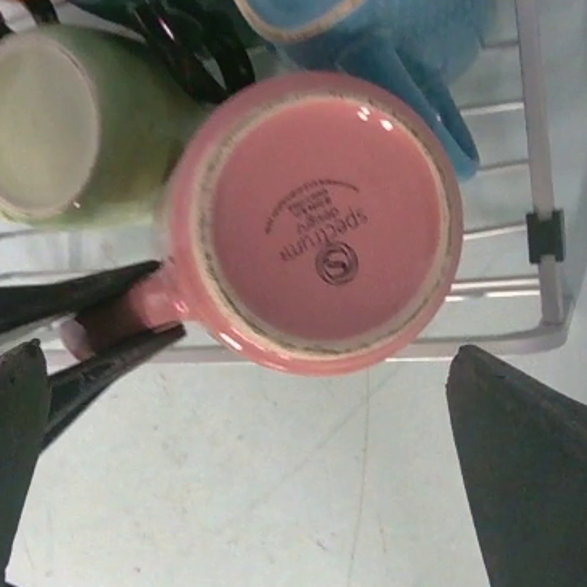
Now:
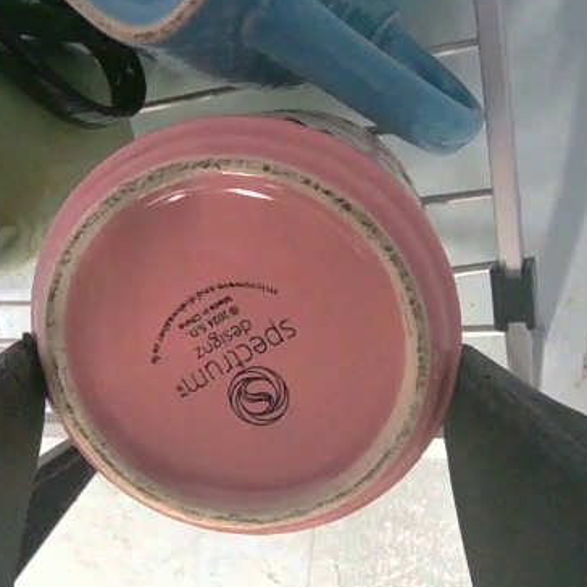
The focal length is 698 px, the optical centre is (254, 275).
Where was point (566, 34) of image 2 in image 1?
out of view
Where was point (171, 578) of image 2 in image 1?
[226, 547]
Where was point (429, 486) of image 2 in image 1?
hidden
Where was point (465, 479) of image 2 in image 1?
on the gripper
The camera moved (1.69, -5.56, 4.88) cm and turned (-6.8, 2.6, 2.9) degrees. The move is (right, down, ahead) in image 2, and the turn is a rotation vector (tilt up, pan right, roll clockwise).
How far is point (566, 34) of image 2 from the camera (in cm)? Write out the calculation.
In image 1: out of view, so can't triangulate
Estimated depth ≈ 24.2 cm
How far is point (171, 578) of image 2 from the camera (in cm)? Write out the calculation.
In image 1: (226, 547)
Lens distortion: small
Corrected for the turn = (226, 547) rotated by (6.8, -2.6, -2.9) degrees = (207, 458)
Parallax in y = 458 - 578 = -120 px
Pixels from centre = 458 - 275 = 183 px
Depth = (focal length * move down - pixels from centre * move ahead) / parallax = (698 * (-5.56) - 183 * 4.88) / (-120) = (-3880.88 - 893.04) / (-120) = -4773.92 / (-120) = 39.8 cm
